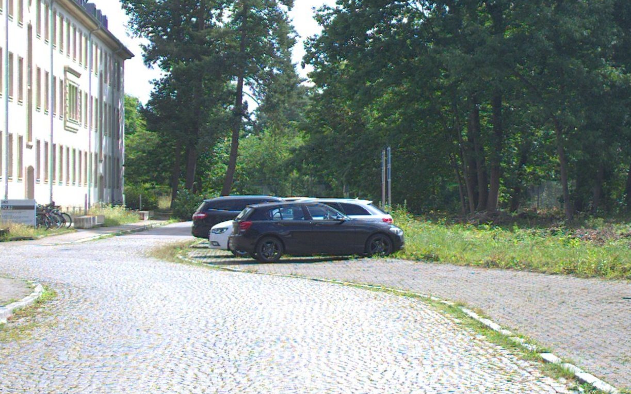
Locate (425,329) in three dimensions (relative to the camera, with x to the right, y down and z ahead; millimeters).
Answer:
(1335, 1593, 21391)

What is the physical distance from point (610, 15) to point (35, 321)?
58.5 meters

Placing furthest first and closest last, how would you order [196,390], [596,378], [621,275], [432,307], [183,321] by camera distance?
1. [621,275]
2. [432,307]
3. [183,321]
4. [596,378]
5. [196,390]

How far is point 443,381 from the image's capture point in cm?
1532

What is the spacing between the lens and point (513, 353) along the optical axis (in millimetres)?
18432

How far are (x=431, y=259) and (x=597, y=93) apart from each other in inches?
1519

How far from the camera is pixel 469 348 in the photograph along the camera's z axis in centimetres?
1895

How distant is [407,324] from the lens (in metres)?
22.0

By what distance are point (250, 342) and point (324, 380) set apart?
3.53 meters

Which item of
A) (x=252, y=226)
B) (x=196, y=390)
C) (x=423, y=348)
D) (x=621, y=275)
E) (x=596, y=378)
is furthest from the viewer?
(x=252, y=226)

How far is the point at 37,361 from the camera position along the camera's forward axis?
659 inches

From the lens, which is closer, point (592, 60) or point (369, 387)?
point (369, 387)

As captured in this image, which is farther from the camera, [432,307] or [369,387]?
[432,307]

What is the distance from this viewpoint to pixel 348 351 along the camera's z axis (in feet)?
58.8

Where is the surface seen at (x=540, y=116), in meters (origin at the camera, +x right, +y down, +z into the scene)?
(9.83, -3.51, 77.11)

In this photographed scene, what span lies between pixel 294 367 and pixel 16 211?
51.8m

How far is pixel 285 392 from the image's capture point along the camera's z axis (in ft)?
45.9

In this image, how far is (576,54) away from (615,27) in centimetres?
235

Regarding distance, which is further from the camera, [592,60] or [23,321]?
[592,60]

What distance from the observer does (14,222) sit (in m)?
63.8

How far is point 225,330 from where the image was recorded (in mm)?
20106

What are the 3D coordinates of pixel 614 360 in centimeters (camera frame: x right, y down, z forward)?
(294, 160, 1732)

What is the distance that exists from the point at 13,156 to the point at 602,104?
86.0ft
